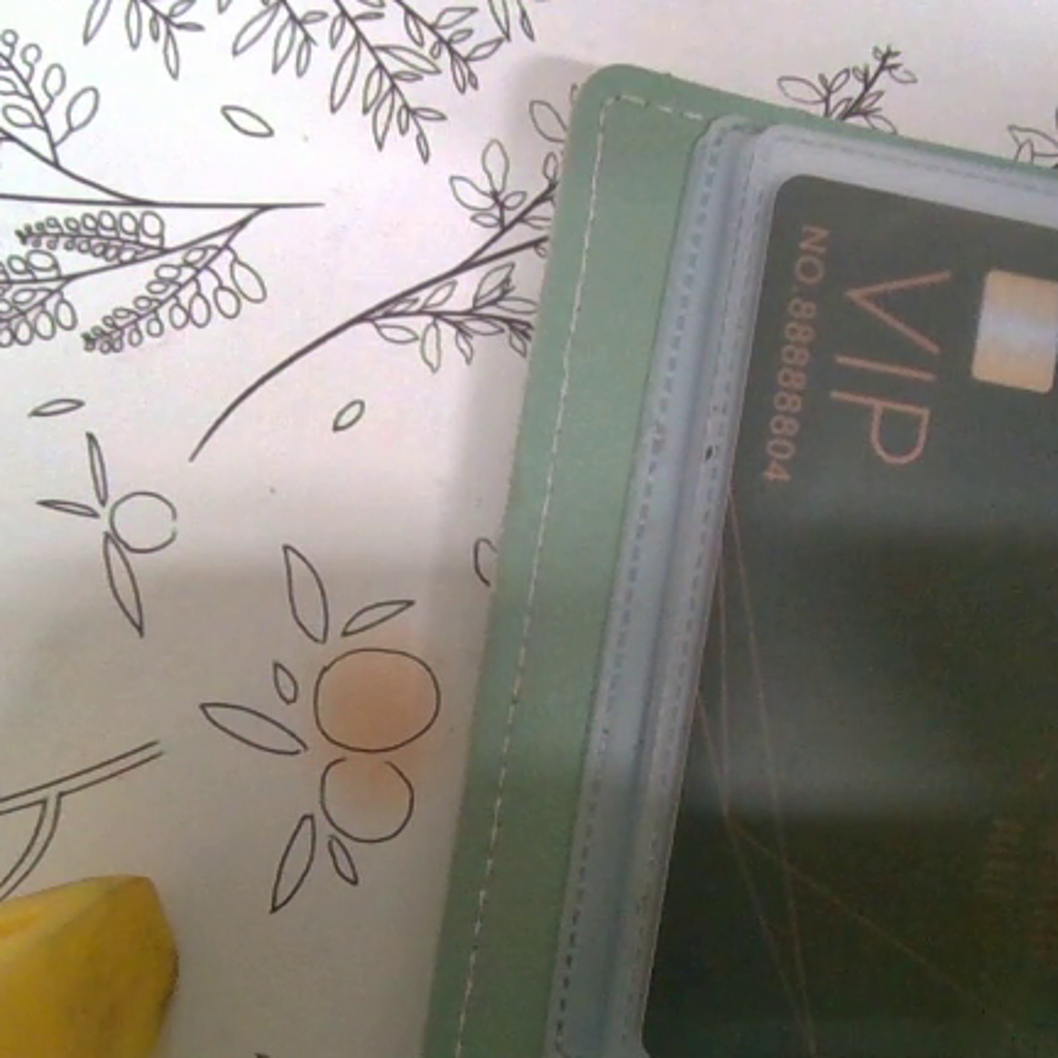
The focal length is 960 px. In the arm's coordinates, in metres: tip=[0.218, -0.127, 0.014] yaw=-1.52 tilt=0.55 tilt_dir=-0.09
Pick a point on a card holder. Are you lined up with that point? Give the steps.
Card holder: pixel (525, 713)
Where the gripper would land: (636, 914)
Gap right in the picture: about -0.011 m
Gap up in the picture: about 0.021 m
Picture right, in the arm's axes = (cos(yaw), sin(yaw)) = (cos(-1.52), sin(-1.52)) = (0.051, -0.999)
Picture up, in the arm's axes = (-sin(yaw), cos(yaw)) = (0.999, 0.051)
Move = gap right * picture right + gap up * picture up = -0.011 * (0.051, -0.999) + 0.021 * (0.999, 0.051) = (0.020, 0.012) m
Goal = tip + move = (0.218, -0.127) + (0.020, 0.012) = (0.238, -0.115) m
Distance to move = sqrt(0.020^2 + 0.012^2) = 0.023 m
Lined up (within 0.02 m)? 0.023 >= 0.02, so no
